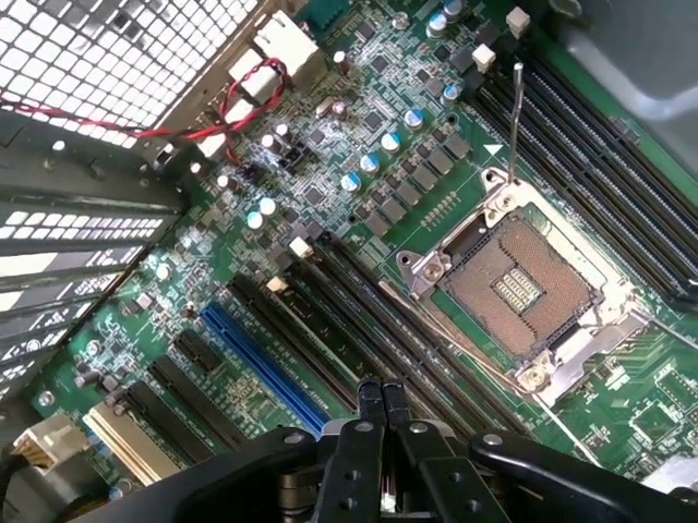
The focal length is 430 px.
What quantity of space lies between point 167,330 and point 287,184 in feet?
0.327

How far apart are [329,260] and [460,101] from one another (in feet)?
0.321

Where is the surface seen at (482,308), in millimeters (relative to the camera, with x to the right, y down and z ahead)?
(64, 20, 205)

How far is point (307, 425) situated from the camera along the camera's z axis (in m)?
0.211

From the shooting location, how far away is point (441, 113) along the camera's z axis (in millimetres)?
203

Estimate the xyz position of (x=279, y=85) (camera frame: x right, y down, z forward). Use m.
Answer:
(-0.031, -0.082, 0.193)

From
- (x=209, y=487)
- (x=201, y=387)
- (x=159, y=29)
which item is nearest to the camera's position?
(x=209, y=487)

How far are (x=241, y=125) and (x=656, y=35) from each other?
0.171 metres

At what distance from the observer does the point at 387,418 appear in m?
0.122

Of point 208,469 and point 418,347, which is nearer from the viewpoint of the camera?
point 208,469

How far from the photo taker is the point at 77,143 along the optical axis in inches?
6.05

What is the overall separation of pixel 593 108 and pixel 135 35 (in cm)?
18.8

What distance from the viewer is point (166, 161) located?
7.65 inches

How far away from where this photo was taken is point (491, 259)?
0.665ft

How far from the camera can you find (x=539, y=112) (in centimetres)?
19.8

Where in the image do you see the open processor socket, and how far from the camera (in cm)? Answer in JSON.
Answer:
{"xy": [524, 279], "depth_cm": 20.3}

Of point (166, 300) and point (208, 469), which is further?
point (166, 300)

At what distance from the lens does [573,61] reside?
0.195m
